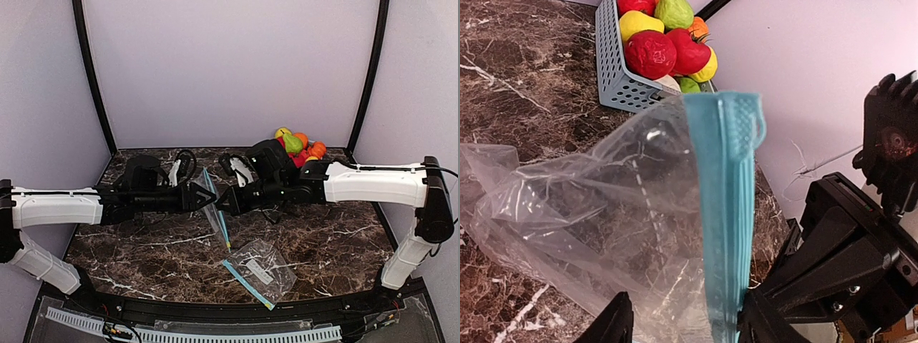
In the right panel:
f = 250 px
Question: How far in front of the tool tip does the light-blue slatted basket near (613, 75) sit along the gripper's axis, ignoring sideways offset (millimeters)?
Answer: Approx. 280 millimeters.

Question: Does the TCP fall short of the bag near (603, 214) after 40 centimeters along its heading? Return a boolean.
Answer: False

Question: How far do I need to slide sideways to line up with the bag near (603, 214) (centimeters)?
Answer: Around 9.9 centimeters left.

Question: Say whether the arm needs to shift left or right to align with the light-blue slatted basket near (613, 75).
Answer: Should be left.

